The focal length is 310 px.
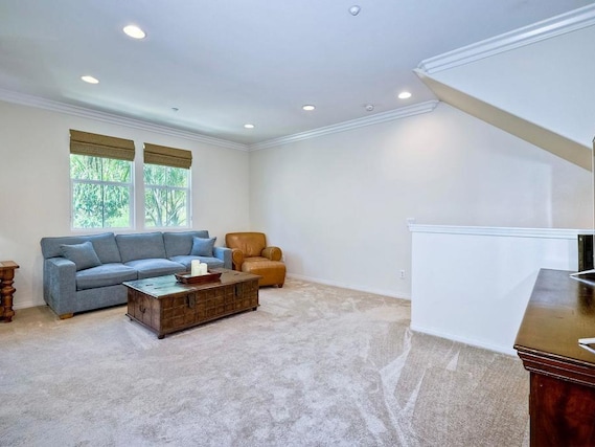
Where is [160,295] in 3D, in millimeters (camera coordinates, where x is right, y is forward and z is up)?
(-1274, 2891, -672)

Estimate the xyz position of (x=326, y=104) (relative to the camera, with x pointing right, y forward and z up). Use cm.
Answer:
(39, 411, 159)

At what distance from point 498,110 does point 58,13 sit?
3696mm

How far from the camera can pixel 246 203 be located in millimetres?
6608

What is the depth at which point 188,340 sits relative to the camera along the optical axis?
2.90 m

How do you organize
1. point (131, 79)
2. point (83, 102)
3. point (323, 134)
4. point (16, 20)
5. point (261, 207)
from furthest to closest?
point (261, 207), point (323, 134), point (83, 102), point (131, 79), point (16, 20)

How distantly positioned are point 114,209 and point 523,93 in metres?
5.32

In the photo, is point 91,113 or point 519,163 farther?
point 91,113

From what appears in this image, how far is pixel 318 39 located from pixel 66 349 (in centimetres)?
344

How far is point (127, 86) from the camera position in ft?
11.7

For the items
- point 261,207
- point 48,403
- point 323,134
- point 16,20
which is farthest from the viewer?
point 261,207

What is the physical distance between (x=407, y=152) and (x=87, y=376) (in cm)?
425

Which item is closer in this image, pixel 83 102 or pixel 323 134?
pixel 83 102

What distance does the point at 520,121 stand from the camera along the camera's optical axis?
2.79 metres

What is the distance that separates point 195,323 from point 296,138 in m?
3.75

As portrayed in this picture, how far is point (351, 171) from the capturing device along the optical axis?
4.93m

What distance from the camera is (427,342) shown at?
112 inches

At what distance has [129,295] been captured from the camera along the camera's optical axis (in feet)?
11.5

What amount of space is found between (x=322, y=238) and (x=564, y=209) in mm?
3217

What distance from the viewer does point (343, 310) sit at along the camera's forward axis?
3813 mm

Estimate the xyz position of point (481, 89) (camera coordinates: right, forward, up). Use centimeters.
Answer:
(169, 281, 123)

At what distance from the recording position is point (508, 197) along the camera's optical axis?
351cm

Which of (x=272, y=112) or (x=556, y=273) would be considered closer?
(x=556, y=273)
